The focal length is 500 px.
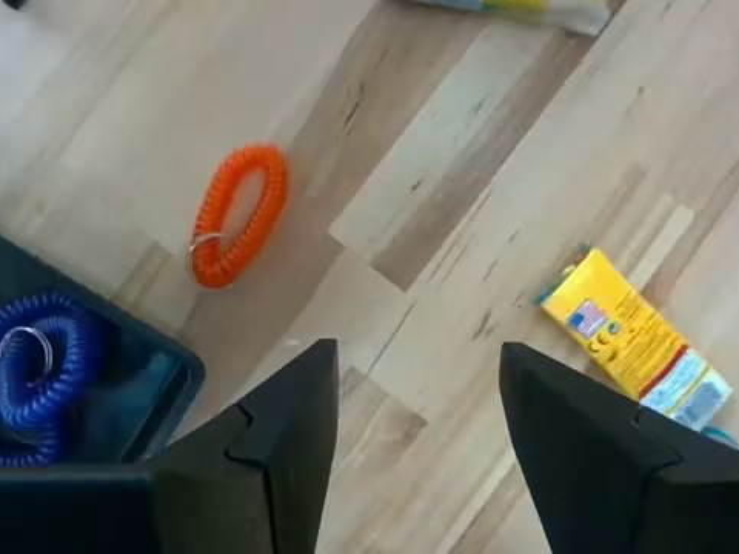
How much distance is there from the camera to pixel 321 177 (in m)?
0.220

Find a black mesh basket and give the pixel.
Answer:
[107,403]

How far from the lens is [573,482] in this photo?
0.073 meters

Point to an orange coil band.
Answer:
(240, 214)

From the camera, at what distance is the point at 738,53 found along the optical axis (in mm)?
235

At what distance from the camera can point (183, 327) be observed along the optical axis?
216 mm

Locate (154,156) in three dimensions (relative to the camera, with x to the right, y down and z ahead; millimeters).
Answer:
(-92, -52, 214)

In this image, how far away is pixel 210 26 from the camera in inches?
8.45

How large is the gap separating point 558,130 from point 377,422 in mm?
157

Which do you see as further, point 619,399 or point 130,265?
point 130,265

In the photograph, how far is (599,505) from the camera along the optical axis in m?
0.067

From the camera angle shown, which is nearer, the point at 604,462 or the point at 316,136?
the point at 604,462

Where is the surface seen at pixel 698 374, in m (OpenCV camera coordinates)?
(0.149, 0.044, 0.223)

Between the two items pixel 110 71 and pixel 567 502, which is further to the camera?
pixel 110 71

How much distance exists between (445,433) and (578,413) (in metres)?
0.165

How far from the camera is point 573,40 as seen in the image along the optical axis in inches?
8.99

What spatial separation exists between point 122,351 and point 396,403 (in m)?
0.121

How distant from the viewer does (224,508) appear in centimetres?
4.6

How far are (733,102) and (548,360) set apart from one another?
225 mm

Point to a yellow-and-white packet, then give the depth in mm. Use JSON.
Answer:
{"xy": [631, 339], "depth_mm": 218}
